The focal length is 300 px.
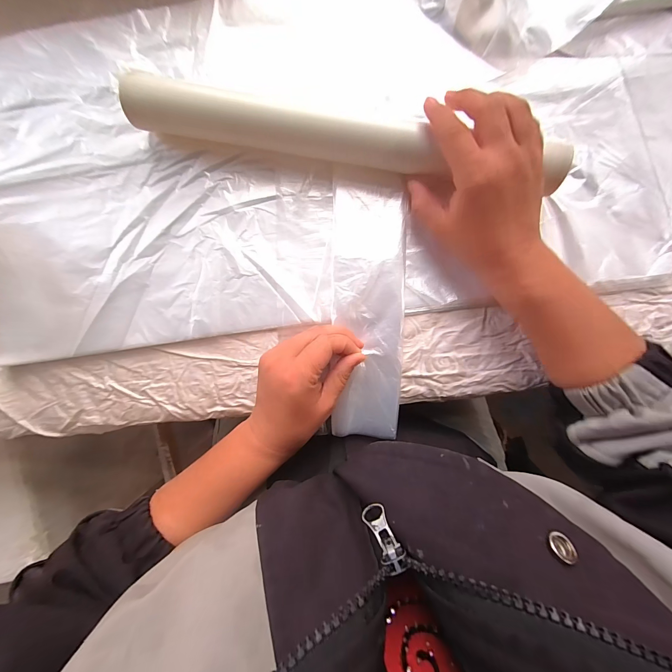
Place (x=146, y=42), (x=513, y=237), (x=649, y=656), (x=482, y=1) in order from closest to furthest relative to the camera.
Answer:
(x=649, y=656), (x=513, y=237), (x=482, y=1), (x=146, y=42)

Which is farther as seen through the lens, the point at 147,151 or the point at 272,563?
the point at 147,151

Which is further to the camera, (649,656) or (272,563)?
(272,563)

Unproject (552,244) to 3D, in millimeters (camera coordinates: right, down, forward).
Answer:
(196, -83, 275)

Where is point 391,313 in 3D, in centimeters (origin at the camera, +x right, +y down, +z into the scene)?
(5.0, -2.0, 27.6)

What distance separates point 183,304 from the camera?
0.939 feet

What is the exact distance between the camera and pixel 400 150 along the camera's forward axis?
0.819 feet

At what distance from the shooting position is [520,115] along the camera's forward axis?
20.8 cm

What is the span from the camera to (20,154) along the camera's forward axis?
0.29m

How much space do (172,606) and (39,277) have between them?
0.32 m

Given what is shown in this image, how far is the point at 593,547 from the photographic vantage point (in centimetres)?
12.6

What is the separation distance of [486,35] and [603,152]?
0.462 feet

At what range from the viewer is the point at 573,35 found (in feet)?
0.86

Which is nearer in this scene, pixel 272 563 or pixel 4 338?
pixel 272 563

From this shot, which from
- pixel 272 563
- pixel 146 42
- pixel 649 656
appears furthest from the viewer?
pixel 146 42

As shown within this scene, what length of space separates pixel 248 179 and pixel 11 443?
525mm

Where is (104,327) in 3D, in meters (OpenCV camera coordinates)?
(-0.218, -0.008, 0.287)

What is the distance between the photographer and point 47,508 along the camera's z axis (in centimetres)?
47.9

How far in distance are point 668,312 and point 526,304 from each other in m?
0.15

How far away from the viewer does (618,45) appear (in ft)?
0.88

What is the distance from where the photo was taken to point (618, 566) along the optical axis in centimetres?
12.2

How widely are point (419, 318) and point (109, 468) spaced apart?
2.121 feet

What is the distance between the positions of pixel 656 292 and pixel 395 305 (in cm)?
23.1
